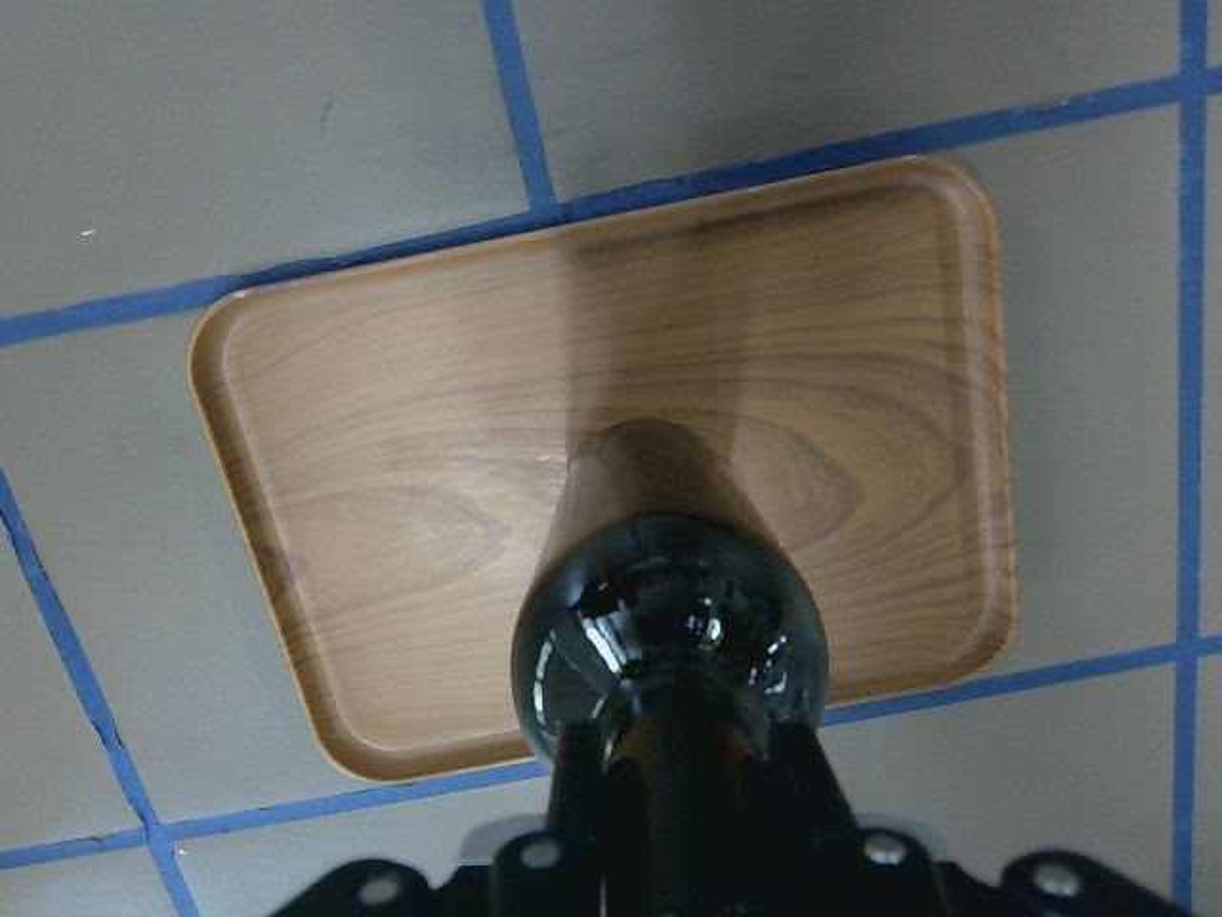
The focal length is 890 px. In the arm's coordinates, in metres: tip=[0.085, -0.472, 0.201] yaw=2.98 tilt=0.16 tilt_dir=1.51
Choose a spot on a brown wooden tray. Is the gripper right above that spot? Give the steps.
Brown wooden tray: at (396, 405)
Spot straight below the gripper: (639, 461)
Offset right in the picture ~ -0.097 m
Offset up in the picture ~ 0.027 m
Picture right, in the arm's axes = (cos(yaw), sin(yaw)) = (cos(2.98), sin(2.98)) = (-0.987, 0.161)
Picture up, in the arm's axes = (-sin(yaw), cos(yaw)) = (-0.161, -0.987)
Move = offset right * picture right + offset up * picture up = -0.097 * (-0.987, 0.161) + 0.027 * (-0.161, -0.987) = (0.091, -0.042) m
Target = tip + move = (0.085, -0.472) + (0.091, -0.042) = (0.176, -0.514) m
Length of the move = sqrt(0.091**2 + (-0.042)**2) = 0.100 m
Lined up (within 0.02 m)? 0.100 >= 0.02, so no
